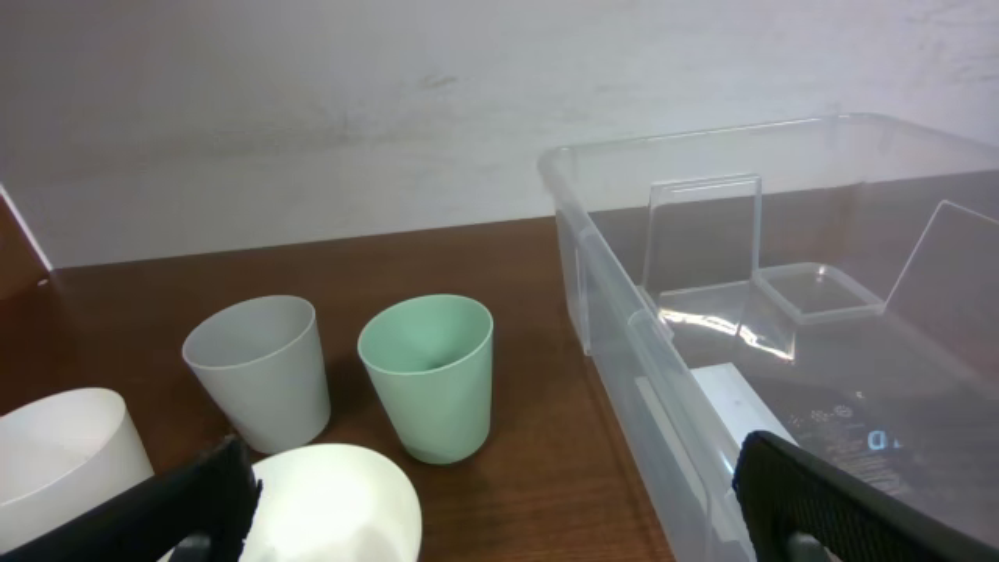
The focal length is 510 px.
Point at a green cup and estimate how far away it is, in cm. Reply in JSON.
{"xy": [425, 342], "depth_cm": 33.6}
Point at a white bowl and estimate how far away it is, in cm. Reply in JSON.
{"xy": [337, 509], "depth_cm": 27.0}
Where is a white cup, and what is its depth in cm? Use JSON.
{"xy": [234, 336], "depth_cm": 33.8}
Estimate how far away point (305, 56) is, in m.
0.527
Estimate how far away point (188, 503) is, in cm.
7.5
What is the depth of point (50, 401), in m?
0.270
